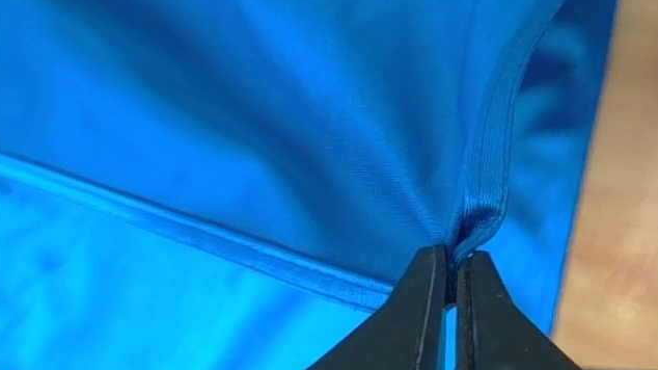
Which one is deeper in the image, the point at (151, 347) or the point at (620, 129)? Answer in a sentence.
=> Out of the point at (620, 129) and the point at (151, 347), the one further from the camera is the point at (151, 347).
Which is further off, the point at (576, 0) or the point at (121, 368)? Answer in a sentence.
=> Seen from the camera, of the point at (576, 0) and the point at (121, 368) the further one is the point at (121, 368).
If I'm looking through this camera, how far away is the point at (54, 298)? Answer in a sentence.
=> From where the picture was taken, the point at (54, 298) is about 0.349 meters away.
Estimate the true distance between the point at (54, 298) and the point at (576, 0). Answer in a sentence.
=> The estimated distance from the point at (576, 0) to the point at (54, 298) is 0.278 meters.
